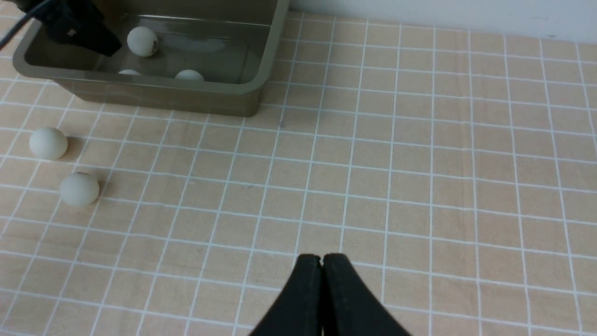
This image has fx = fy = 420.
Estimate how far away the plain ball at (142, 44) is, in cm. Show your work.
Actual span: about 4.0 cm
Edges: (142, 26), (142, 56)
Span in the image = 56 - 26 = 30 px
Depth = focal length * actual span / span in the image = 420 * 4.0 / 30 = 56.0 cm
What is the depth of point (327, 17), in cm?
62.9
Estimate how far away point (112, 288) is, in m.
0.45
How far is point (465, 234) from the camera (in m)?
0.46
